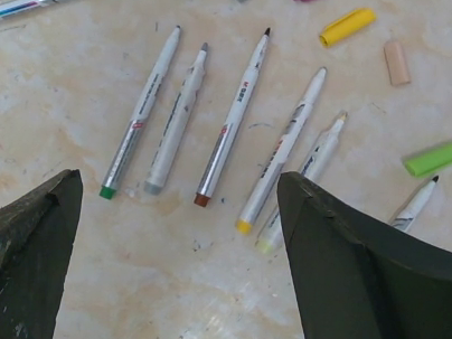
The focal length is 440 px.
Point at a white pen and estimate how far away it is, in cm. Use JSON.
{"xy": [267, 179], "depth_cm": 29.5}
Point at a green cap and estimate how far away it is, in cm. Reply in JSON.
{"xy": [422, 165], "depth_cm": 30.1}
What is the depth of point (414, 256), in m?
0.077
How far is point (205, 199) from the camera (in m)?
0.293
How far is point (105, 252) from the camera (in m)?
0.294
